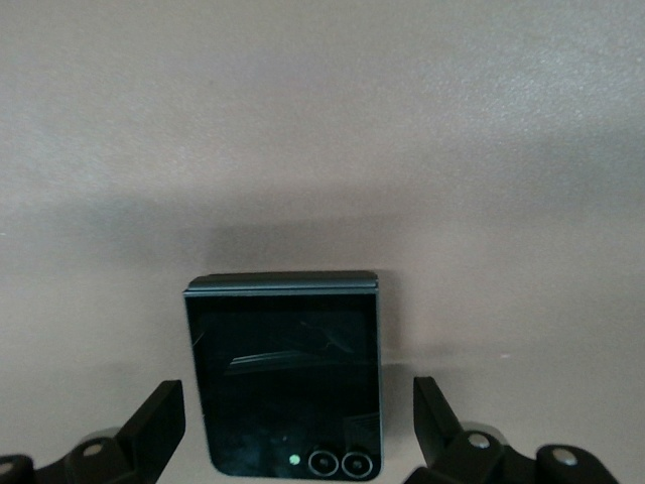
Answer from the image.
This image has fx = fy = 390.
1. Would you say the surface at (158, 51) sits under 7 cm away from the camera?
no
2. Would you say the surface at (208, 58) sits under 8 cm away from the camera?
no
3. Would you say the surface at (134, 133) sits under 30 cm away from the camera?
yes
